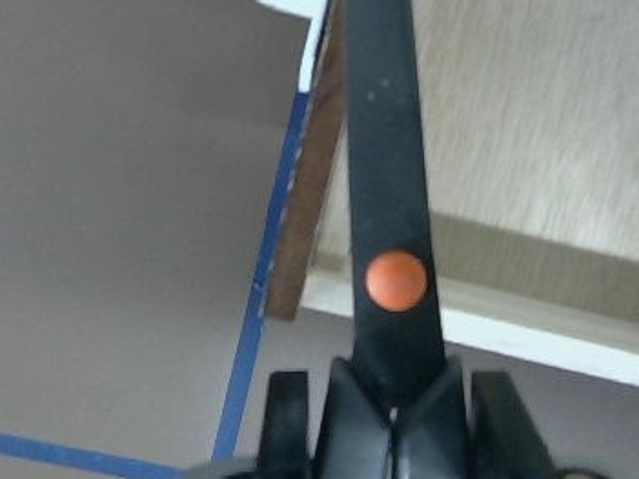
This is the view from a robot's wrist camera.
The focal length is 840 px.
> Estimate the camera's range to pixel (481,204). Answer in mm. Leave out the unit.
276
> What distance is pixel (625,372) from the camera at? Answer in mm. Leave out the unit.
261
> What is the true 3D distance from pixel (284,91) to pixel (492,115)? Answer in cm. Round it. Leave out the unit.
14
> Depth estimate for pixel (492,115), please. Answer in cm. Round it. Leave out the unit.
27
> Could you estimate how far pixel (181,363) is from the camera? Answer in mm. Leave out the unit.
395
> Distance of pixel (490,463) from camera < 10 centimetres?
no
